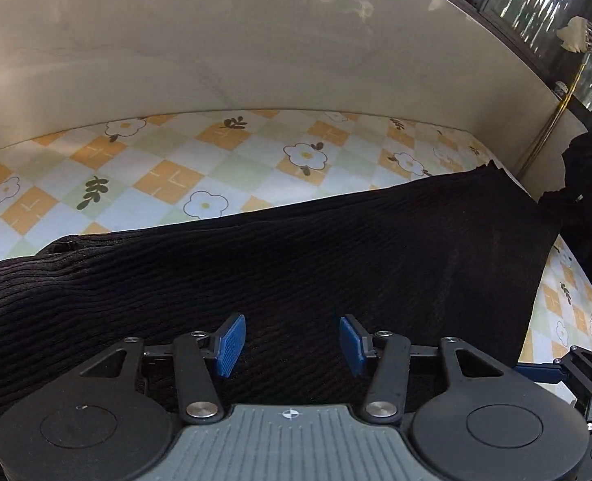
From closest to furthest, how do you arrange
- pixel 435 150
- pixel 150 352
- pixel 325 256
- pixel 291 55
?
pixel 150 352
pixel 325 256
pixel 291 55
pixel 435 150

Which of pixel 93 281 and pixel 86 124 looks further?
pixel 86 124

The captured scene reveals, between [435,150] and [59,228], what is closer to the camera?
[59,228]

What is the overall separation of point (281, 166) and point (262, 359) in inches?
9.00

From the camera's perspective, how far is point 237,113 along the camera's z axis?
0.389 metres

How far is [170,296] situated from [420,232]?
0.254 m

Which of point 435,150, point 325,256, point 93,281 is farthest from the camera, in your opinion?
point 435,150

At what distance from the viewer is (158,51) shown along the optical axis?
0.267 metres

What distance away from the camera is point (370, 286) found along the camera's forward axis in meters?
0.240

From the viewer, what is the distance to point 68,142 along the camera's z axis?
0.273m

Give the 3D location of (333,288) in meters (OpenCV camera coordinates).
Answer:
(0.029, 0.036, 0.227)

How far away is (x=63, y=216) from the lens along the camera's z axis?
21.6 cm

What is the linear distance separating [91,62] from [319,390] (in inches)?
14.92

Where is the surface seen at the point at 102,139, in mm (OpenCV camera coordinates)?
(-228, -121, 291)

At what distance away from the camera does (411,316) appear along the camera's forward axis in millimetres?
234

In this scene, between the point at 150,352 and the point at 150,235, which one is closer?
the point at 150,352

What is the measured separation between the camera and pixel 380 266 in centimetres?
25.7

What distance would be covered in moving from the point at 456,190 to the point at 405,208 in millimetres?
143

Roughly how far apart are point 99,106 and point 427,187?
0.429m

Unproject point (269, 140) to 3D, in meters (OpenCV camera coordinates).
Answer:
(-0.033, -0.126, 0.368)

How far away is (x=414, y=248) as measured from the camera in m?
0.288

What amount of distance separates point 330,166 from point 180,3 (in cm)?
26.9

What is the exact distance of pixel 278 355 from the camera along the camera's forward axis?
0.594ft
